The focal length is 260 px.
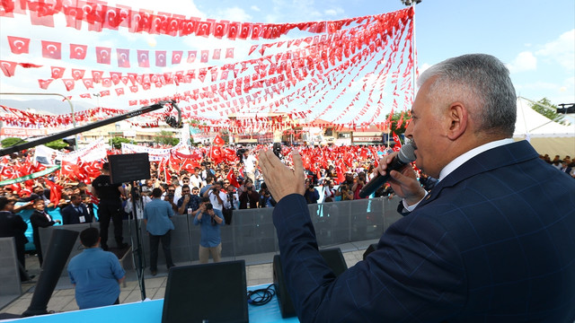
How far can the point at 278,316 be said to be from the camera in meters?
2.25

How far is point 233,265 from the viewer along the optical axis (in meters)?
2.41

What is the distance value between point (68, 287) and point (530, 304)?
774 centimetres

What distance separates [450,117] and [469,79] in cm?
13

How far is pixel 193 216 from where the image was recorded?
6395mm

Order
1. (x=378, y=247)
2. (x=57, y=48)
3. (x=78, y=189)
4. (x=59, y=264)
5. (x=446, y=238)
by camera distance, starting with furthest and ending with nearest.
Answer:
(x=78, y=189), (x=57, y=48), (x=59, y=264), (x=378, y=247), (x=446, y=238)

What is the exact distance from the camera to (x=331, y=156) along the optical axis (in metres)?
23.2

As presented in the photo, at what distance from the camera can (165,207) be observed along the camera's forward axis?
596 cm

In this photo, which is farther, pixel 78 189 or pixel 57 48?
pixel 78 189

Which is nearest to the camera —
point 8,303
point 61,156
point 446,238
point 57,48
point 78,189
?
point 446,238

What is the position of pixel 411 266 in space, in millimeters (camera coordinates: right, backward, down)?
(303, -631, 255)

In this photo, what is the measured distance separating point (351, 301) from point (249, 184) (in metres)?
8.37

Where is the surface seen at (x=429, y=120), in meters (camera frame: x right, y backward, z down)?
(0.50, -0.91, -0.14)

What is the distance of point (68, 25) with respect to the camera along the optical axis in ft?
12.4

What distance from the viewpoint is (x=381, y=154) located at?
20.9m

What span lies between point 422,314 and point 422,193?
3.67ft

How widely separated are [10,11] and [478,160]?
5291mm

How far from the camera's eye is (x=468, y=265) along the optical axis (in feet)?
1.97

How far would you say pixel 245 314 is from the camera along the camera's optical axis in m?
2.13

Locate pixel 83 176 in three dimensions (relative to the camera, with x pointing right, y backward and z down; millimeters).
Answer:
(-7954, -10094, 577)

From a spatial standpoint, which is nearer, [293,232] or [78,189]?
[293,232]

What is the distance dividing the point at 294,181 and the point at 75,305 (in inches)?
246

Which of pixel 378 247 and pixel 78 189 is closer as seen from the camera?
pixel 378 247
